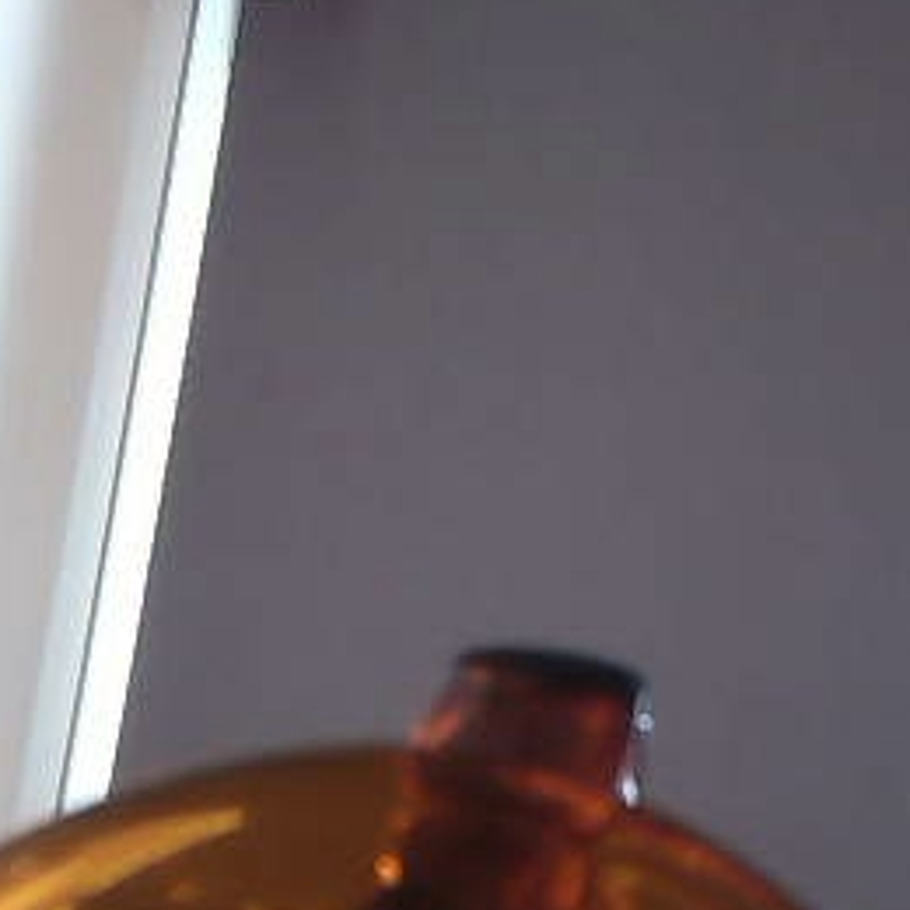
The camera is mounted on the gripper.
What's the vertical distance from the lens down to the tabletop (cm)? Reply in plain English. It's 25.1 centimeters up.
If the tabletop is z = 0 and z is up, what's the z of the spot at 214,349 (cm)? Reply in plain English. Its height is 3.6 centimeters.
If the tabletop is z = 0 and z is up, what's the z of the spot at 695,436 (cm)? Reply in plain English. It's 21.0 centimeters up.
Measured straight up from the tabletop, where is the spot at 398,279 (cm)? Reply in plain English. Its height is 9.8 centimeters.
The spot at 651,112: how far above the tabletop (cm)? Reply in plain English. It's 17.8 centimeters up.
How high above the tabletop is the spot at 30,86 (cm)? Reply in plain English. Its height is 0.0 centimeters.
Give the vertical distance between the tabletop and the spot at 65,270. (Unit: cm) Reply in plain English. Its height is 0.0 centimeters.
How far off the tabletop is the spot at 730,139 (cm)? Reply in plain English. Its height is 20.6 centimeters.
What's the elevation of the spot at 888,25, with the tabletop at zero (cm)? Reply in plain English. Its height is 25.3 centimeters.
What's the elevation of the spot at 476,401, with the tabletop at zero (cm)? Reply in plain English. Its height is 13.3 centimeters.
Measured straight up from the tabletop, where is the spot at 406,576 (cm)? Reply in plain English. It's 11.8 centimeters up.
